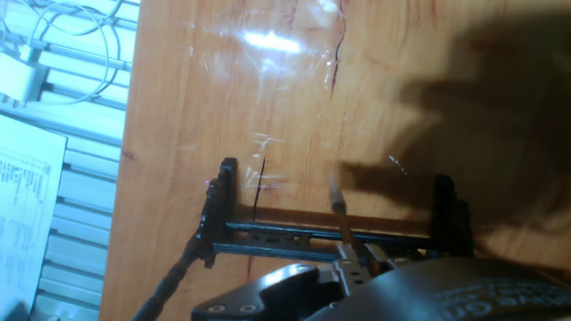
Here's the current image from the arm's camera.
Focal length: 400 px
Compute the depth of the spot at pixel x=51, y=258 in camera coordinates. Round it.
52 cm

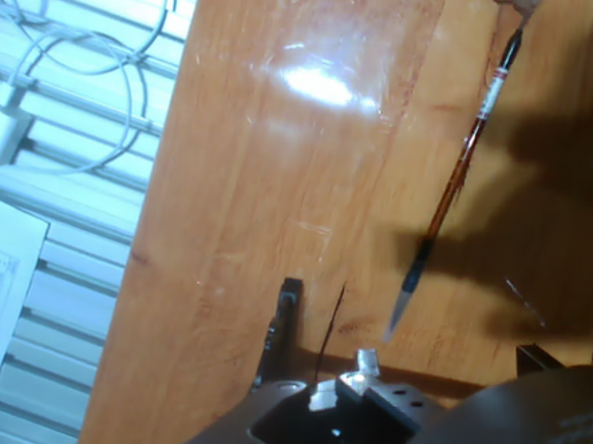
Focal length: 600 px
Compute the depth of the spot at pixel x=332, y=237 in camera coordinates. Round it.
46 cm

